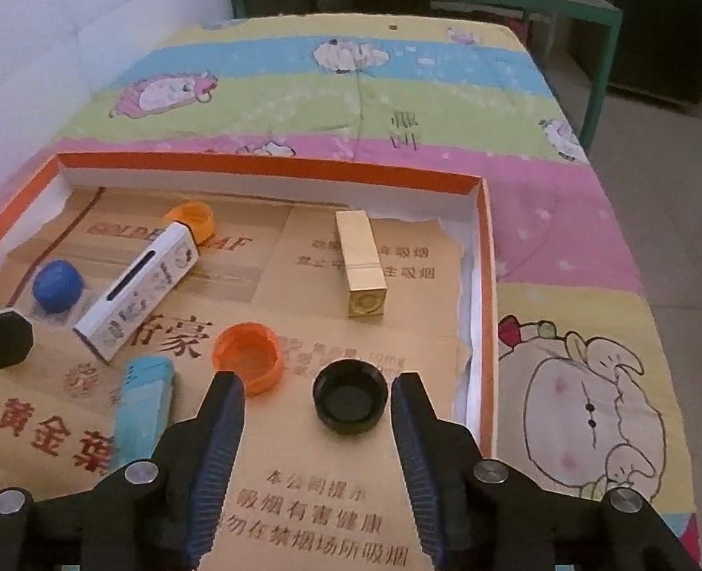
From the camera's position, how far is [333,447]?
0.580 feet

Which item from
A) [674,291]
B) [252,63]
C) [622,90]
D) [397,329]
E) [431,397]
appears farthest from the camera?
[622,90]

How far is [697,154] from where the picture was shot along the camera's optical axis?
1.336 m

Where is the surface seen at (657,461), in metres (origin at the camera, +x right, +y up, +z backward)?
(0.141, -0.081, -0.164)

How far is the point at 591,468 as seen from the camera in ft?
0.548

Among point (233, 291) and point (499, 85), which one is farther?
point (499, 85)

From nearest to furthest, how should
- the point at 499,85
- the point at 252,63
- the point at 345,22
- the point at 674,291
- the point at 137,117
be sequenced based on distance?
the point at 137,117
the point at 499,85
the point at 252,63
the point at 345,22
the point at 674,291

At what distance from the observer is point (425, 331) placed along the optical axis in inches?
8.32

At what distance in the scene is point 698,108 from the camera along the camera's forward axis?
5.346 feet

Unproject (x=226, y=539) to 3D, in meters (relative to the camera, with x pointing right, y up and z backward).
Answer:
(-0.045, -0.097, -0.151)

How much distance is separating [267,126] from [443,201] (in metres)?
0.172

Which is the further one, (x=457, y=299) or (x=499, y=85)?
(x=499, y=85)

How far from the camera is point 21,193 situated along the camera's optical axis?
0.250 meters

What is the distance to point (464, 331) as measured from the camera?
0.692ft

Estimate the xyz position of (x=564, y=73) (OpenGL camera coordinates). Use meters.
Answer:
(0.967, 0.923, -1.731)

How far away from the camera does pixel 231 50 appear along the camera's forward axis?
48.9 cm

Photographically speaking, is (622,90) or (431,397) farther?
(622,90)

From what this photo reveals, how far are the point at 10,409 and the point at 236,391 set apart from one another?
6.22 inches

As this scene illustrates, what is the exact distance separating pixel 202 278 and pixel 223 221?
0.049 meters

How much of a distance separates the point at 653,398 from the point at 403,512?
13.5cm

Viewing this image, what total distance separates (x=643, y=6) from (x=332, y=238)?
1907mm

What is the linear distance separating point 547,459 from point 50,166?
14.01 inches

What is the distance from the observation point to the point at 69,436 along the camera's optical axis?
173 mm
